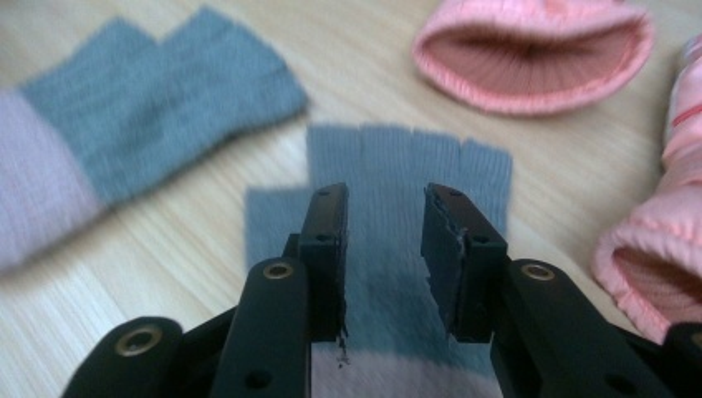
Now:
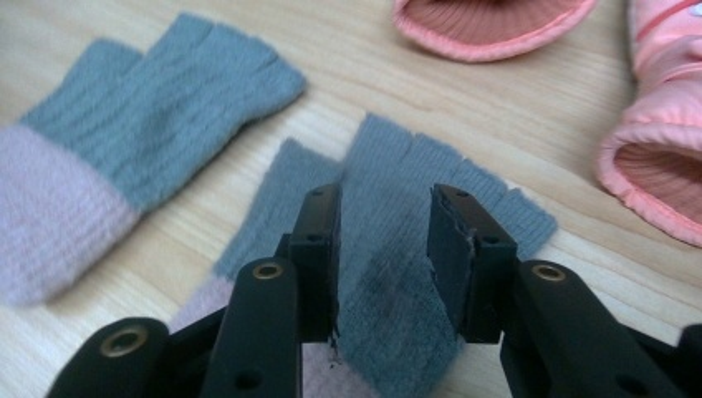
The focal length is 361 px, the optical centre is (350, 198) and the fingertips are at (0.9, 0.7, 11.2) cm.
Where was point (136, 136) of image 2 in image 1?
[120, 125]
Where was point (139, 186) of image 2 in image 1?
[110, 177]
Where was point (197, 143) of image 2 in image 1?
[179, 144]
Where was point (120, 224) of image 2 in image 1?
[81, 213]
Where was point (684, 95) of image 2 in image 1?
[700, 207]
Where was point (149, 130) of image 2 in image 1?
[136, 121]
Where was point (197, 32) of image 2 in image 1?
[214, 28]
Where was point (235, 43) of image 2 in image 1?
[248, 47]
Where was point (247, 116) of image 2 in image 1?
[236, 125]
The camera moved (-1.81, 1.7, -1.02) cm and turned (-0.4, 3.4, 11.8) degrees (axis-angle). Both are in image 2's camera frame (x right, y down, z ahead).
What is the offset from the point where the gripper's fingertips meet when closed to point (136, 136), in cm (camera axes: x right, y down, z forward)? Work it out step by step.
Same point in image 1: (120, 125)
Lens distortion: small
With the camera's turn undone = (120, 125) rotated by (0.4, -3.4, -11.8) degrees = (78, 172)
Parallax in x = 78 - 136 = -58 px
Pixels from centre = 78 - 350 = -272 px
Depth = (focal length * move right - pixels from centre * move ahead) / parallax = (361 * (-1.81) - (-272) * (-1.02)) / (-58) = (-653.41 - 277.44) / (-58) = -930.85 / (-58) = 16.0 cm
Right of the camera = (x - centre x) * depth / focal length = (136 - 350) * 16.0 / 361 = -9.5 cm
Down from the camera = (y - centre y) * depth / focal length = (136 - 198) * 16.0 / 361 = -2.7 cm
From the fingertips = (right, down, depth) - fingertips = (-9.5, -2.7, 16.0) - (0.9, 0.7, 11.2) = (-10.4, -3.4, 4.8) cm
Is that point where the fingertips would close? no
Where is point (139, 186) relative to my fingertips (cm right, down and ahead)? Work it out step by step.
Same point in image 1: (110, 177)
Lens distortion: small
With the camera's turn undone = (110, 177) rotated by (0.4, -3.4, -11.8) degrees = (78, 227)
Parallax in x = 78 - 139 = -61 px
Pixels from centre = 78 - 350 = -272 px
Depth = (focal length * move right - pixels from centre * move ahead) / parallax = (361 * (-1.81) - (-272) * (-1.02)) / (-61) = (-653.41 - 277.44) / (-61) = -930.85 / (-61) = 15.3 cm
Right of the camera = (x - centre x) * depth / focal length = (139 - 350) * 15.3 / 361 = -8.9 cm
Down from the camera = (y - centre y) * depth / focal length = (186 - 198) * 15.3 / 361 = -0.5 cm
From the fingertips = (right, down, depth) - fingertips = (-8.9, -0.5, 15.3) - (0.9, 0.7, 11.2) = (-9.8, -1.2, 4.1) cm
Is that point where the fingertips would close? no
